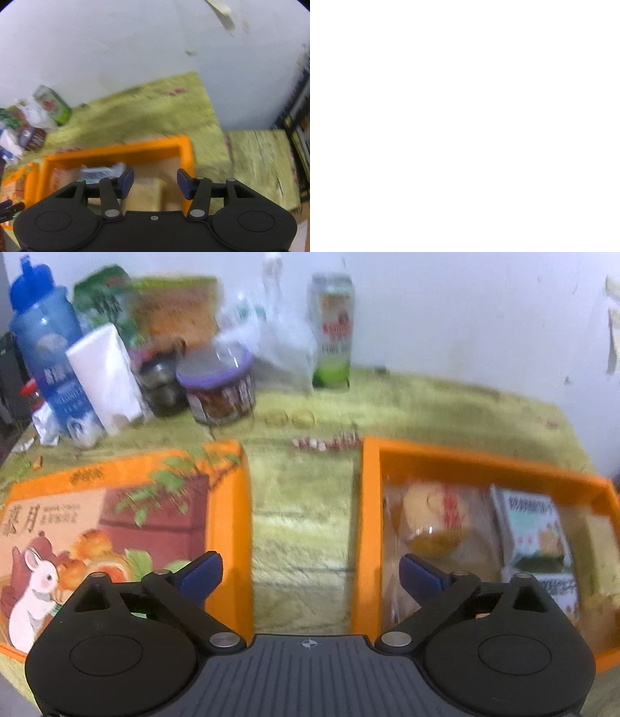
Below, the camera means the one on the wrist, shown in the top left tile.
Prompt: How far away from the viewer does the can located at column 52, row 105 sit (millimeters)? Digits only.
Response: 394

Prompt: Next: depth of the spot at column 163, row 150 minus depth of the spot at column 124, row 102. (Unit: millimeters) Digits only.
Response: -155

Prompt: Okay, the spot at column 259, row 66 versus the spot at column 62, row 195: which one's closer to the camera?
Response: spot at column 62, row 195

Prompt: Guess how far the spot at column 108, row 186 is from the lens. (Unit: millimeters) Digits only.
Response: 82

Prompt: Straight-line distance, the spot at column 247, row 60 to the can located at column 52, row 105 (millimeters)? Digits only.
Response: 645

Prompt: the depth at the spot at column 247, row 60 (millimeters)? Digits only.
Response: 332

